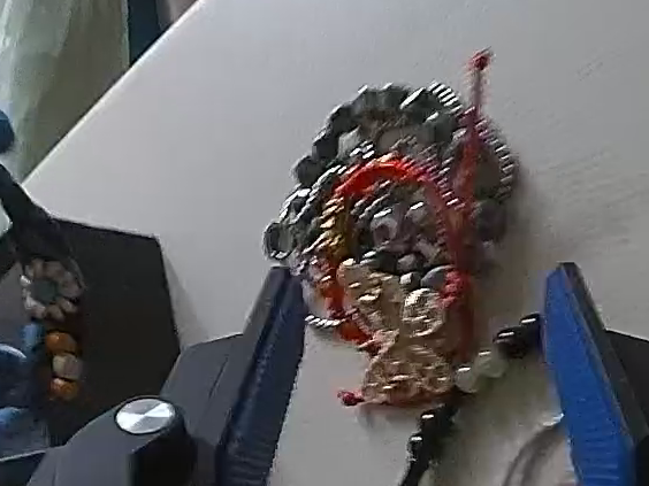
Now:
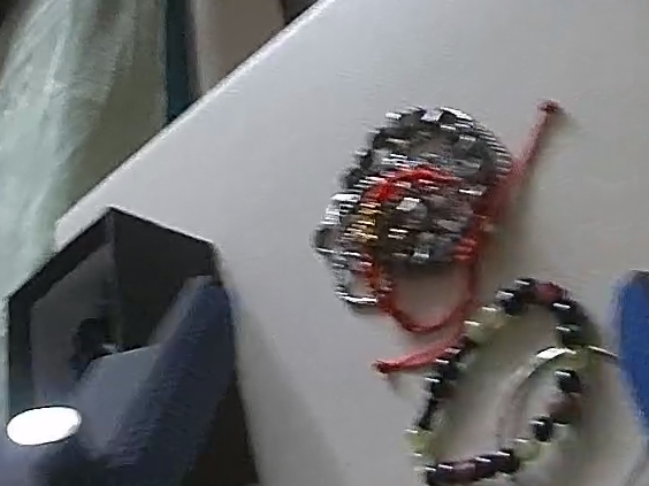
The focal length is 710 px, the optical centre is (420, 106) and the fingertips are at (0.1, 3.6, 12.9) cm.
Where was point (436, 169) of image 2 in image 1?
[413, 164]
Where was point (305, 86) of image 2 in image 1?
[250, 49]
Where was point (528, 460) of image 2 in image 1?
out of view
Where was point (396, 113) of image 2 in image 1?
[362, 88]
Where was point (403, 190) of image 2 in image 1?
[373, 188]
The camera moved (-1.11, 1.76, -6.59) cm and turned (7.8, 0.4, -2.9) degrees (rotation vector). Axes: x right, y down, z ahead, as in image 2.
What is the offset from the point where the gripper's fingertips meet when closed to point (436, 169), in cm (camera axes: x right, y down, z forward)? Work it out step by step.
In image 1: (413, 164)
Lens distortion: small
Without the rotation = (413, 164) rotated by (-7.8, -0.4, 2.9) degrees = (402, 262)
Shift in y = 262 - 169 = 93 px
Pixels from centre = 262 - 106 = 156 px
Depth = (focal length · move down - pixels from centre · move ahead) / shift = (710 · 1.76 - 156 · (-6.59)) / 93 = (1249.6 - (-1028.04)) / 93 = 2277.64 / 93 = 24.5 cm
Right of the camera = (x - centre x) · depth / focal length = (436 - 420) · 24.5 / 710 = 0.6 cm
Down from the camera = (y - centre y) · depth / focal length = (169 - 106) · 24.5 / 710 = 2.2 cm
From the fingertips = (right, down, depth) - fingertips = (0.6, 2.2, 24.5) - (0.1, 3.6, 12.9) = (0.5, -1.4, 11.6) cm
Between the fingers? no
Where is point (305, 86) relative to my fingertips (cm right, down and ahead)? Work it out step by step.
In image 1: (250, 49)
Lens distortion: small
Without the rotation = (250, 49) rotated by (-7.8, -0.4, 2.9) degrees = (246, 137)
Shift in x = 246 - 305 = -59 px
Pixels from centre = 246 - 420 = -174 px
Depth = (focal length · move right - pixels from centre · move ahead) / shift = (710 · (-1.11) - (-174) · (-6.59)) / (-59) = (-788.1 - 1146.66) / (-59) = -1934.76 / (-59) = 32.8 cm
Right of the camera = (x - centre x) · depth / focal length = (305 - 420) · 32.8 / 710 = -5.3 cm
Down from the camera = (y - centre y) · depth / focal length = (86 - 106) · 32.8 / 710 = -0.9 cm
From the fingertips = (right, down, depth) - fingertips = (-5.3, -0.9, 32.8) - (0.1, 3.6, 12.9) = (-5.4, -4.5, 19.9) cm
Between the fingers? no
